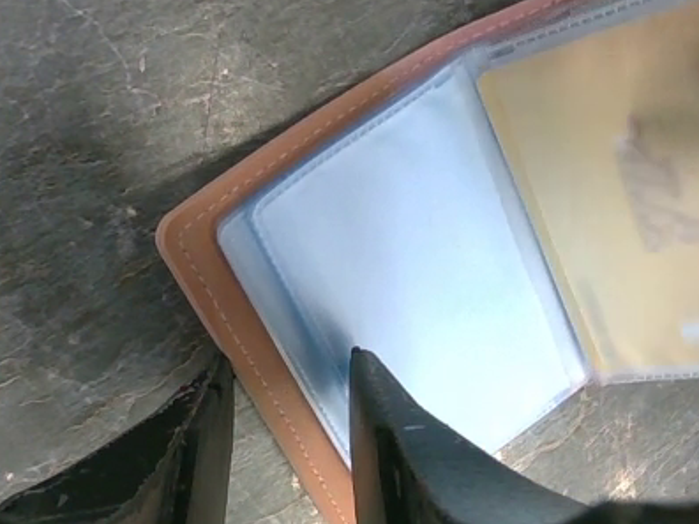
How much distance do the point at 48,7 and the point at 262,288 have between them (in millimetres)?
65

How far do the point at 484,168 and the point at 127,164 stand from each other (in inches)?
3.02

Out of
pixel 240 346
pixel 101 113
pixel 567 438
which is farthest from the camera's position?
pixel 567 438

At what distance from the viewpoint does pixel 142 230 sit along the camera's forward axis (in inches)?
5.26

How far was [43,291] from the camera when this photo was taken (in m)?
0.13

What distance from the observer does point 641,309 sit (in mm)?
166

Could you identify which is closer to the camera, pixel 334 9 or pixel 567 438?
pixel 334 9

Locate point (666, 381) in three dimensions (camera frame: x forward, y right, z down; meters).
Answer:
(0.217, 0.097, 0.037)

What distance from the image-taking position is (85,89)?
122 mm

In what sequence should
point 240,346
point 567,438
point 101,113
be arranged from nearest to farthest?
point 101,113 < point 240,346 < point 567,438

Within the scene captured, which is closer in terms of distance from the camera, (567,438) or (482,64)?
(482,64)

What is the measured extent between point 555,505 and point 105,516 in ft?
0.15

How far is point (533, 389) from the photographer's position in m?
0.18

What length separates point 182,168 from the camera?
0.439ft

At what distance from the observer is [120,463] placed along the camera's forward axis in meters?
0.09

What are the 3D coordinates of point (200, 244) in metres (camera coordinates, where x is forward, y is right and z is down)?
(0.137, -0.030, -0.004)

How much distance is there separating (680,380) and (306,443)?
127mm

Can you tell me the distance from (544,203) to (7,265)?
114 mm

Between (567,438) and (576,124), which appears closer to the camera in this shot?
(576,124)

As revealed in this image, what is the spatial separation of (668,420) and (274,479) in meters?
0.13

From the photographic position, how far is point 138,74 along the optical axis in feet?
0.41

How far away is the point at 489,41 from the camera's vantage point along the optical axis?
0.493ft

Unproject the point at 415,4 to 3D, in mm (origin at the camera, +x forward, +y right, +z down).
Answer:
(145, 13, -53)
